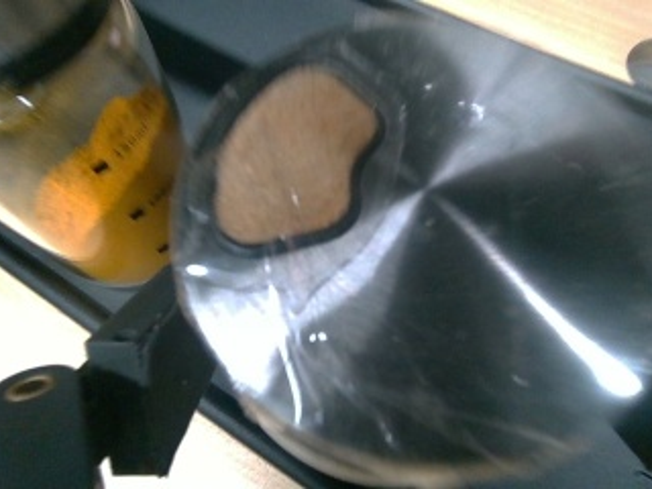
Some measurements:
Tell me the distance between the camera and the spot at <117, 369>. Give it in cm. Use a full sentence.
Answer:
In this image, the depth of the spot at <117, 369> is roughly 6.8 cm.
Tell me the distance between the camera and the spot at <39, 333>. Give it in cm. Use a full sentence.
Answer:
In this image, the depth of the spot at <39, 333> is roughly 16.3 cm.
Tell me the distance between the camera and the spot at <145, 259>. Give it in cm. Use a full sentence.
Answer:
In this image, the depth of the spot at <145, 259> is roughly 11.0 cm.
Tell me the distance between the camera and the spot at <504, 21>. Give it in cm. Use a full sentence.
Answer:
In this image, the depth of the spot at <504, 21> is roughly 22.9 cm.
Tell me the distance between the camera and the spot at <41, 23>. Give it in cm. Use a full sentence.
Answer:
In this image, the depth of the spot at <41, 23> is roughly 7.1 cm.
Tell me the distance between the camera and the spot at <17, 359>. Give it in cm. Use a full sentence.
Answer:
In this image, the depth of the spot at <17, 359> is roughly 15.9 cm.
